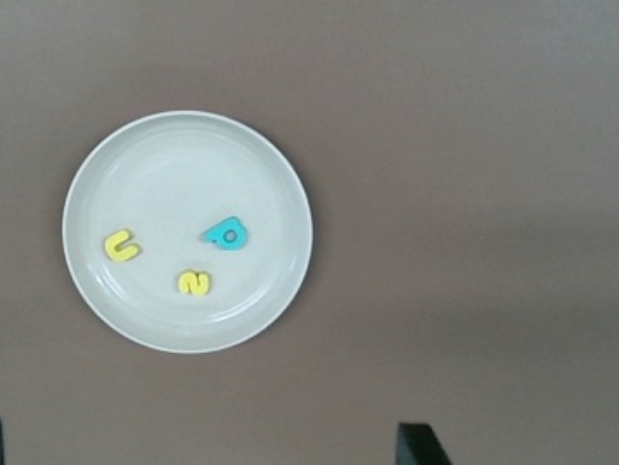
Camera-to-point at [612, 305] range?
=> Somewhere near 0.587 m.
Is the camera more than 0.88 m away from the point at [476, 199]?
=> No.
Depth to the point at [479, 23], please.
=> Its depth is about 0.526 m.
